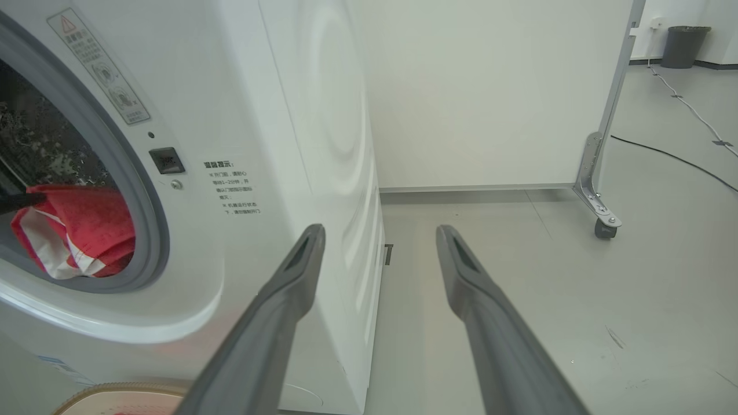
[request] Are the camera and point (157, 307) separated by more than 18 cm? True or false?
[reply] True.
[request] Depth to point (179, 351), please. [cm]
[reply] 35 cm.
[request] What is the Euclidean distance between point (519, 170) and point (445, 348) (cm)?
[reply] 54 cm.
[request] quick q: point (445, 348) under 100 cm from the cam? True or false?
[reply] True.
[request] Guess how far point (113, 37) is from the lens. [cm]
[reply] 15 cm.
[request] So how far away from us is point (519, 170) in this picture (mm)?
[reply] 801 mm.
